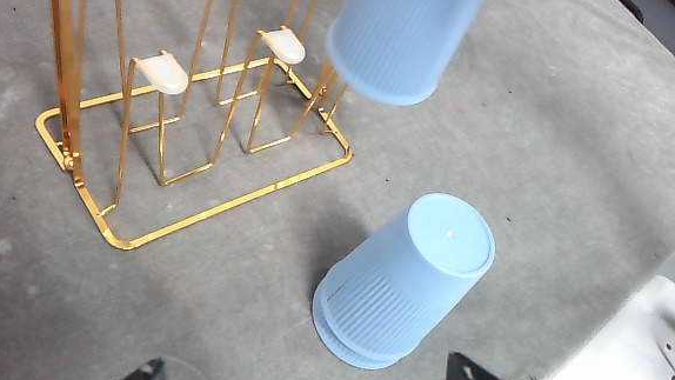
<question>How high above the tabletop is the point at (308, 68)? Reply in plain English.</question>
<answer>Measured up from the tabletop, the point at (308, 68) is at 0.000 metres.</answer>
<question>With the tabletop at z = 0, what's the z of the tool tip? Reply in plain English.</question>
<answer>To bring its tips level with the tabletop, the hand must descend 0.237 metres.</answer>
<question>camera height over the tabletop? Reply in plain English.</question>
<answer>The lens's height over the tabletop is 0.352 metres.</answer>
